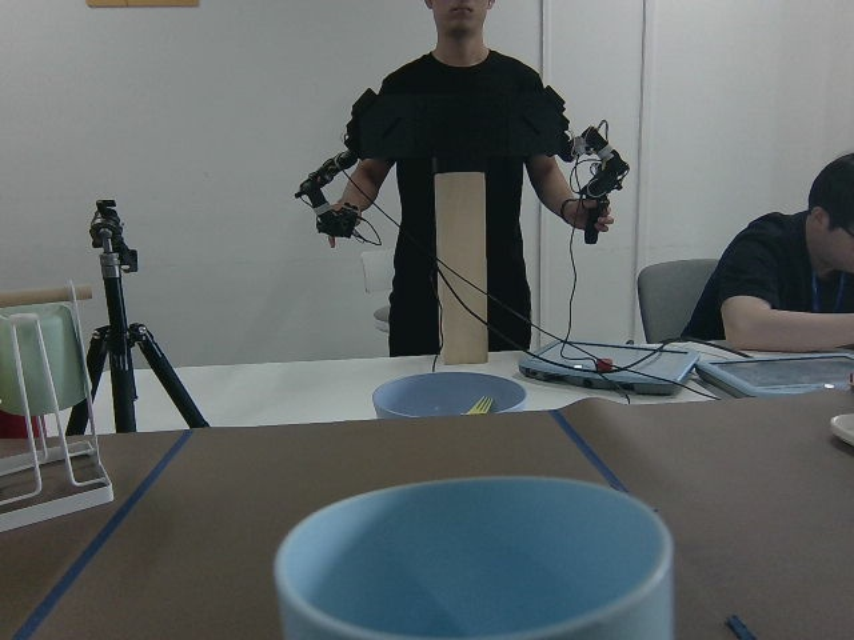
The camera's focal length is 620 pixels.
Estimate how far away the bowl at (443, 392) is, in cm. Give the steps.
Physical size ≈ 19.3 cm
Opposite edges: (372, 397), (524, 389)
Apparent size = sqrt((524 - 372)^2 + (397 - 389)^2) = 152 px
Distance from the camera = focal length * physical size / apparent size = 620 * 19.3 / 152 = 78.7 cm
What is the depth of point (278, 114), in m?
2.36
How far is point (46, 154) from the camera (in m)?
2.29
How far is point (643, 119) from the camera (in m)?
2.50
